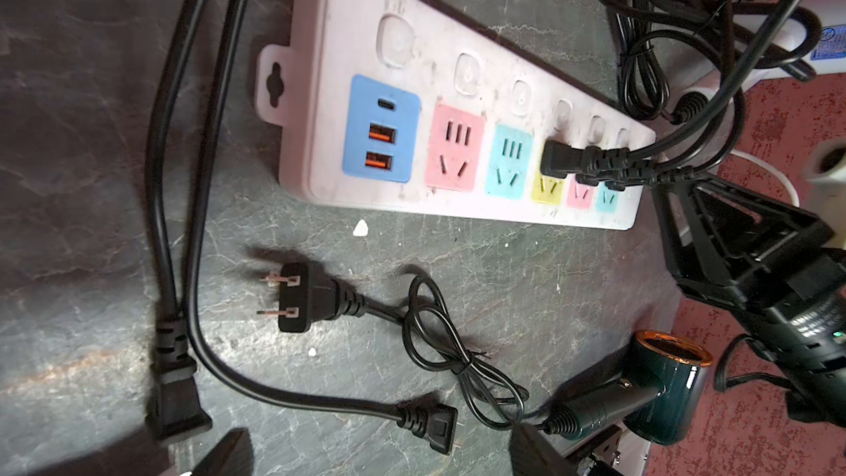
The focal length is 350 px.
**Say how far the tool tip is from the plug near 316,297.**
7.1 centimeters

